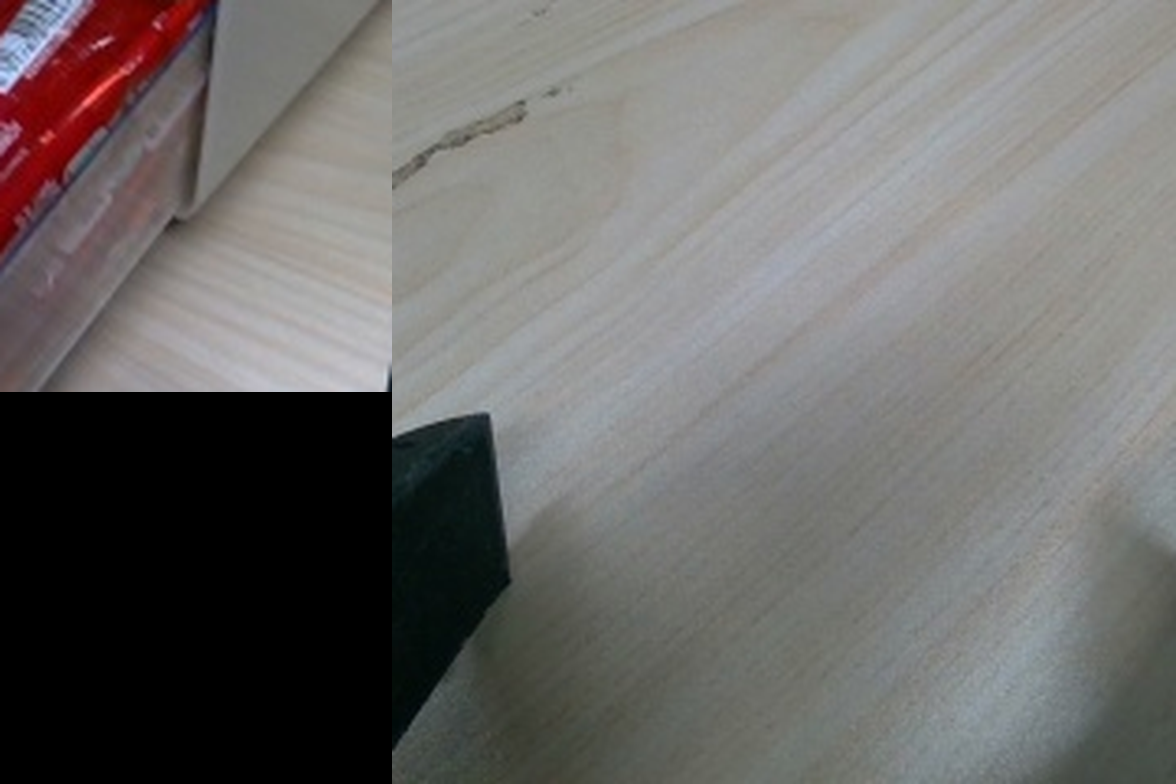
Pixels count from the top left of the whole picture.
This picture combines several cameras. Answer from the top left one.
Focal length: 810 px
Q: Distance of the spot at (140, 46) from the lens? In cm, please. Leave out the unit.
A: 16.8
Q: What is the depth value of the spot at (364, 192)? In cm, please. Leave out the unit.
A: 25.7
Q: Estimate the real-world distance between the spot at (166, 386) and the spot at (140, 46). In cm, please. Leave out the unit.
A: 8.8
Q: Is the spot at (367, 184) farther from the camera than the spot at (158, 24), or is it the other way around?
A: spot at (367, 184)
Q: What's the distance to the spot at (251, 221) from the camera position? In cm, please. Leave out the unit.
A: 24.6
